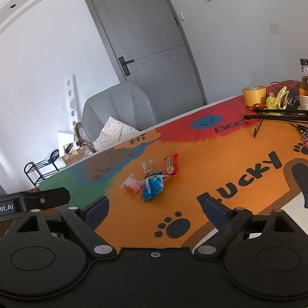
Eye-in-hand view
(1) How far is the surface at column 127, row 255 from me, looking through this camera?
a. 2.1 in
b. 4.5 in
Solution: a
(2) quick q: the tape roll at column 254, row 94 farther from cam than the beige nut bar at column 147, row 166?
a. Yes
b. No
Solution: a
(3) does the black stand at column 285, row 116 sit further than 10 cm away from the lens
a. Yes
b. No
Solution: a
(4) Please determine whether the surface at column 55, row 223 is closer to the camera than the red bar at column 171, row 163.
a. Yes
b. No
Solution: a
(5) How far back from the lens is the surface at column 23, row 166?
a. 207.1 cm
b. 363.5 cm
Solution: a
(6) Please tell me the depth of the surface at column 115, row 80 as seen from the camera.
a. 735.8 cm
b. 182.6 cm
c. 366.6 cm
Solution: b
